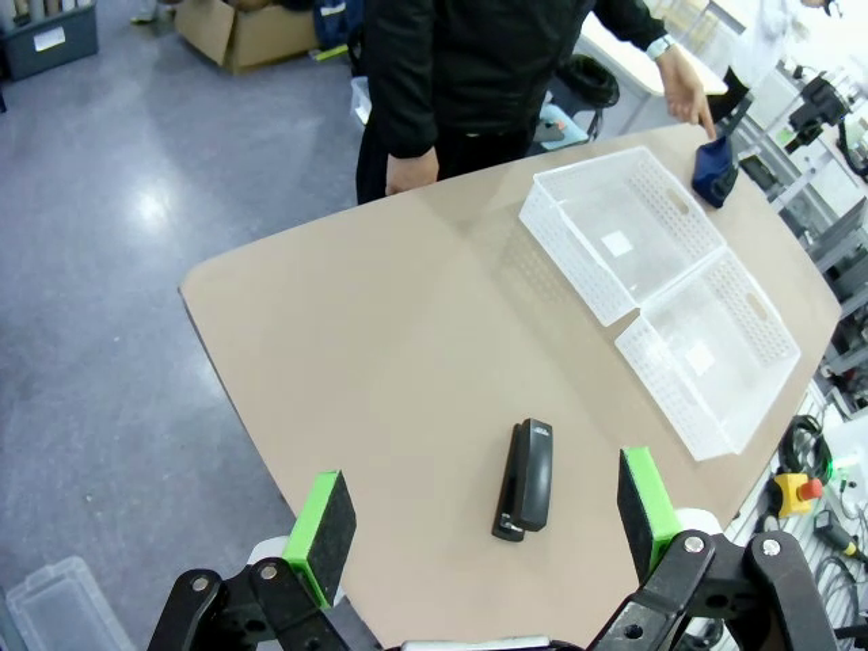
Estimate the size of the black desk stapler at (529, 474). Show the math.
Actual size ≈ 12.1 cm
Endpoints: (516, 542), (540, 422)
Size in the image = √((540 - 516)² + (542 - 422)²) = 122 px
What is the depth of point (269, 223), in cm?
159.1
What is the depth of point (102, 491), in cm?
103.8
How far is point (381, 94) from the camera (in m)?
0.63
